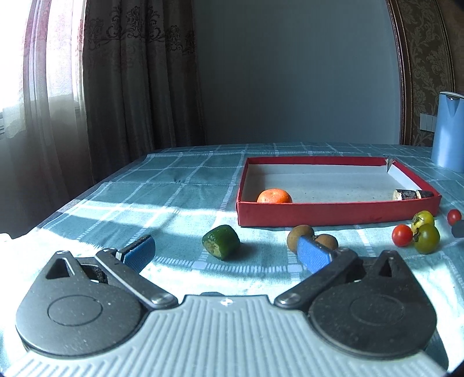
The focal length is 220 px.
pixel of the orange mandarin:
(273, 196)
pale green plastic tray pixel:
No pale green plastic tray visible
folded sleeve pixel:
Not in frame
